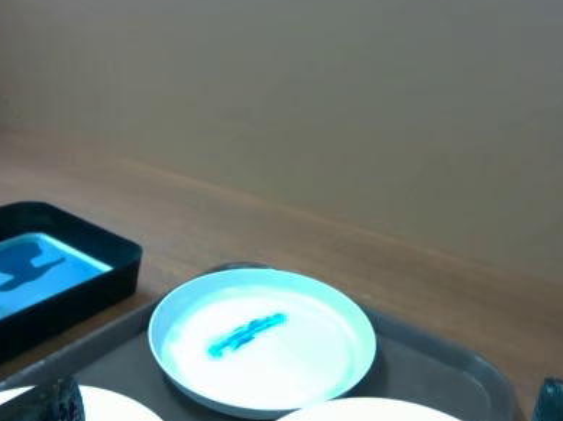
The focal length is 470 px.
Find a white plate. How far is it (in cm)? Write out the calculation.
Position in the image: (275, 372)
Edges: (151, 344), (375, 344)
Span in the image = 375 - 151 = 224 px
Real span ≈ 18.1 cm
Distance from the camera = focal length × real span / span in the image = 470 × 18.1 / 224 = 38.0 cm
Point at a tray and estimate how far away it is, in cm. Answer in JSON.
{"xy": [430, 372], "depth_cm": 39.5}
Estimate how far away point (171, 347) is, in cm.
37.5
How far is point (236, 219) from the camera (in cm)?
63.4
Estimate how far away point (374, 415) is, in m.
0.31
